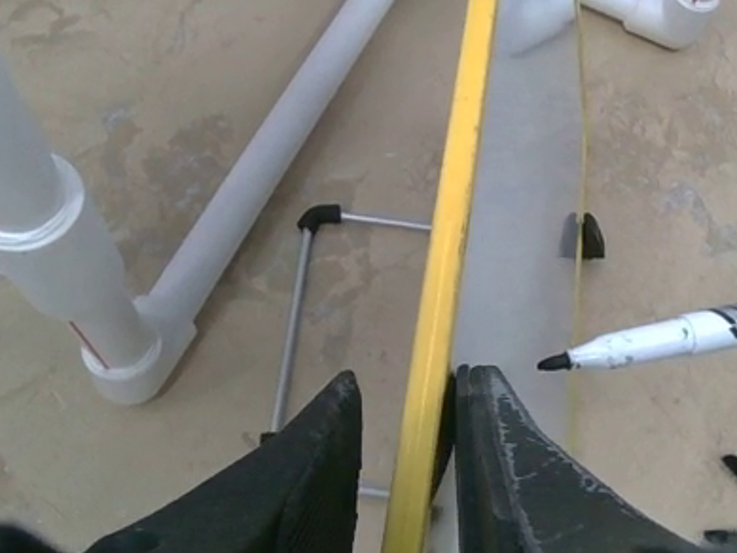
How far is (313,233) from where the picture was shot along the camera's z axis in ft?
1.505

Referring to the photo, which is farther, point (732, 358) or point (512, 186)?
point (732, 358)

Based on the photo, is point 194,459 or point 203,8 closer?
point 194,459

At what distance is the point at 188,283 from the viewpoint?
1.352ft

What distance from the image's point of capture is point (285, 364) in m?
0.422

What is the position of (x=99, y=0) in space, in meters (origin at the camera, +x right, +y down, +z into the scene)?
(-0.165, -0.171, 0.519)

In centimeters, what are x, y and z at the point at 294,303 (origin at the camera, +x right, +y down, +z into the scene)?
(-3.7, 1.4, 43.7)

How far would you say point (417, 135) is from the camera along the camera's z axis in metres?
0.495

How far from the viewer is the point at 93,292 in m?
0.286

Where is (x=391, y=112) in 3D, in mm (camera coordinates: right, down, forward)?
(15, -101, 500)

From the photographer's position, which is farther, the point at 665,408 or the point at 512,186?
the point at 665,408

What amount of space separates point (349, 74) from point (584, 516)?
45.7 centimetres

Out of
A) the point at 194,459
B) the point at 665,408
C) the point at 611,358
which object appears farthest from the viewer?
the point at 665,408

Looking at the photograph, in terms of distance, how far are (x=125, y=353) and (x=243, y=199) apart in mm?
119

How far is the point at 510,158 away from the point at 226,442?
0.262m

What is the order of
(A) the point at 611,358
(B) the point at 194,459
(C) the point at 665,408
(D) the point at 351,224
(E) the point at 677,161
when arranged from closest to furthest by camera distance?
1. (A) the point at 611,358
2. (B) the point at 194,459
3. (C) the point at 665,408
4. (D) the point at 351,224
5. (E) the point at 677,161

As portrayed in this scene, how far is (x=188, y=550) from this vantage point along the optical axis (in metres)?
0.071

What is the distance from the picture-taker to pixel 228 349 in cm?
42.6

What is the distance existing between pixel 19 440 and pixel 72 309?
14.0cm

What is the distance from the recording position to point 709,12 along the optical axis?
0.501m

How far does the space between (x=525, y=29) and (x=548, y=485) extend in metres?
0.149

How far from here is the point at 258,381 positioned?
42.0 centimetres

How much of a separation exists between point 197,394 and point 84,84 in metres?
0.203
